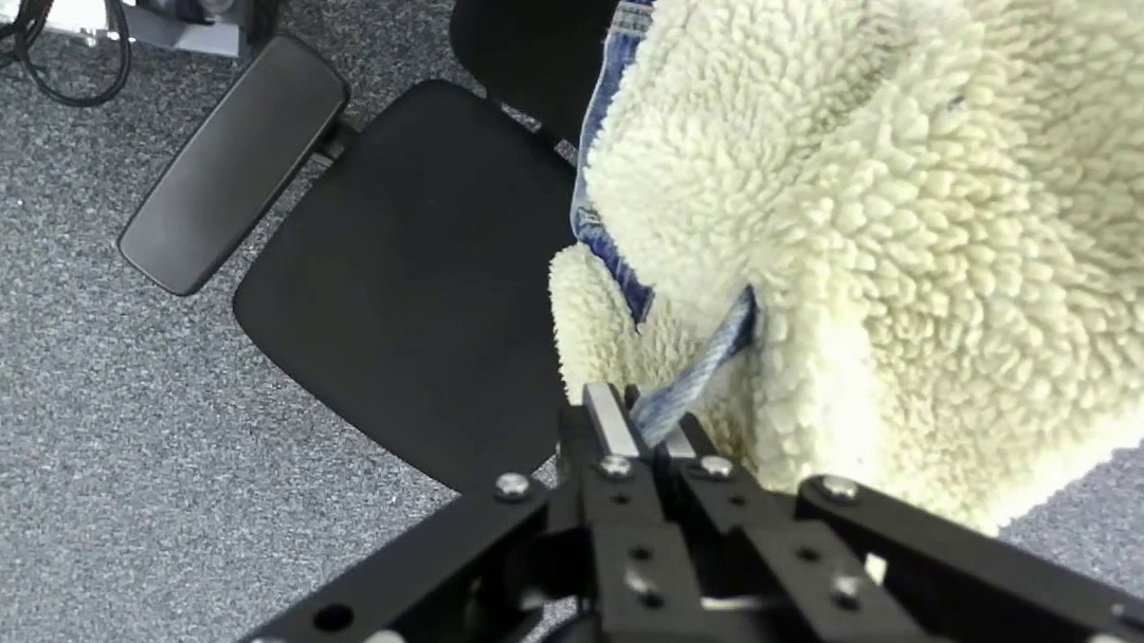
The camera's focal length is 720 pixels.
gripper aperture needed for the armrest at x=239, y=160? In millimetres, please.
81 mm
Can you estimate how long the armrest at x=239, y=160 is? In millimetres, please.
237 mm
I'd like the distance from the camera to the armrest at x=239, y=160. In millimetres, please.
601 mm
